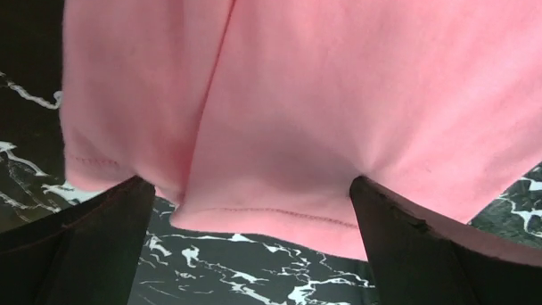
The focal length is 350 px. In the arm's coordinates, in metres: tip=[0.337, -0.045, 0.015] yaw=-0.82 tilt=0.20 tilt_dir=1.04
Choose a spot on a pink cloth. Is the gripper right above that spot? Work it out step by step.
Pink cloth: at (253, 65)
Going straight down, the gripper lands at: (253, 184)
Gap right in the picture ≈ 0.000 m
Gap up in the picture ≈ 0.057 m
Picture right, in the arm's axes = (cos(yaw), sin(yaw)) = (cos(-0.82), sin(-0.82)) = (0.682, -0.731)
Picture up, in the arm's axes = (-sin(yaw), cos(yaw)) = (0.731, 0.682)
Move = gap right * picture right + gap up * picture up = 0.000 * (0.682, -0.731) + 0.057 * (0.731, 0.682) = (0.042, 0.039) m
Goal = tip + move = (0.337, -0.045) + (0.042, 0.039) = (0.379, -0.006) m
Length of the move = sqrt(0.042^2 + 0.039^2) = 0.057 m
Lined up (within 0.02 m)? 0.057 >= 0.02, so no
